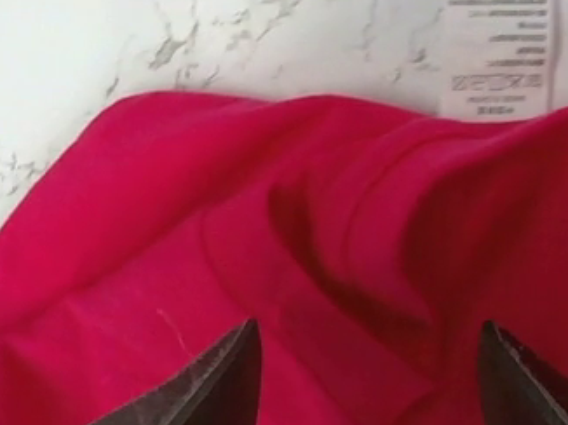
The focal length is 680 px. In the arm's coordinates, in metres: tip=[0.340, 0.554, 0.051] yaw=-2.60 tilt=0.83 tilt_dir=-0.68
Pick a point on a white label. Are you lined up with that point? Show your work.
White label: pixel (499, 33)
Going straight down, the gripper lands at: (375, 337)
Error right in the picture ≈ 0.023 m
Error up in the picture ≈ 0.069 m
Picture right, in the arm's axes = (cos(yaw), sin(yaw)) = (cos(-2.60), sin(-2.60)) = (-0.857, -0.516)
Picture up, in the arm's axes = (-sin(yaw), cos(yaw)) = (0.516, -0.857)
Move = error right · picture right + error up · picture up = 0.023 · (-0.857, -0.516) + 0.069 · (0.516, -0.857) = (0.016, -0.071) m
New position = tip + move = (0.340, 0.554) + (0.016, -0.071) = (0.356, 0.483) m
Length of the move = √(0.016² + (-0.071)²) = 0.073 m
Lined up (within 0.02 m)? 0.073 ≥ 0.02, so no
